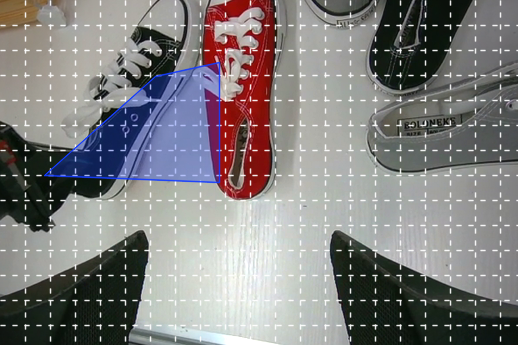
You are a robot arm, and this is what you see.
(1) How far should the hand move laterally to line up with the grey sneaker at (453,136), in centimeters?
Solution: right 16.1 centimetres
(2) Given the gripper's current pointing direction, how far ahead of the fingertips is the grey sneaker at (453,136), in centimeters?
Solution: 11.2 centimetres
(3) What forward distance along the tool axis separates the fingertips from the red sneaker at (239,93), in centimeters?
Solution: 19.5 centimetres
